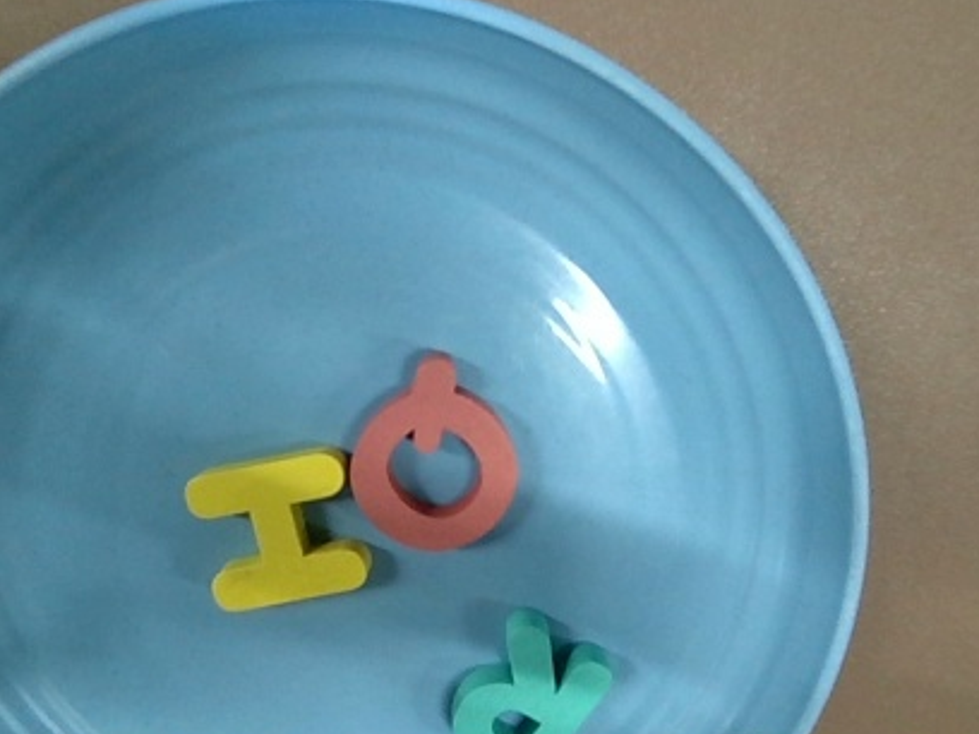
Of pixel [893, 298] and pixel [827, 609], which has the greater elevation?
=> pixel [827, 609]
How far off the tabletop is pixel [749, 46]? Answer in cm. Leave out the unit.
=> 0.0
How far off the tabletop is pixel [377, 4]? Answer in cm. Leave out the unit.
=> 2.6
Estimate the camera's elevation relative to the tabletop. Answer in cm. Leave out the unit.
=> 18.7
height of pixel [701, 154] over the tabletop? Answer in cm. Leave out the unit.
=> 2.8
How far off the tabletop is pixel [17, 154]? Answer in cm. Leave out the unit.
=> 1.8
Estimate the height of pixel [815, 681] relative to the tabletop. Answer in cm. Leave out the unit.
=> 2.6
